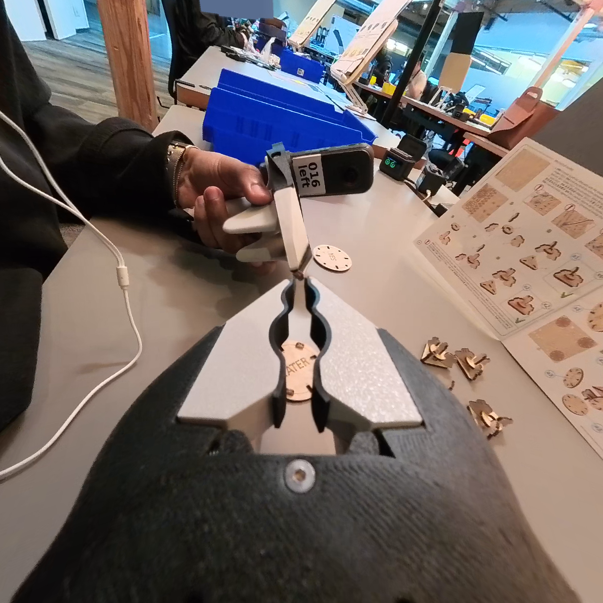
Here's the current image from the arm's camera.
How far is the blue bin at (280, 114) to the point at (100, 384) in m? Round it. Return JSON.

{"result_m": 0.43}

How far is the instruction sheet at (522, 244) to the point at (95, 443) in m? Round it. Return JSON.

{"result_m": 0.43}

How far is the point at (491, 107) to the grey table at (375, 222) in m? Round it. Return JSON.

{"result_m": 6.34}

How far is the point at (51, 476) to the point at (486, 57) in m? Round it. Return JSON.

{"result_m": 7.88}

How far is the point at (64, 56) to the point at (199, 187) in m? Round it. Return JSON.

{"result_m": 4.63}

For this photo, is the blue bin at (280, 114) or the instruction sheet at (522, 244) closer to the camera? Return JSON.

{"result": "instruction sheet"}

Need depth of the grey table at (375, 222) from the camera. [m] Round it. Return JSON.

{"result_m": 0.45}

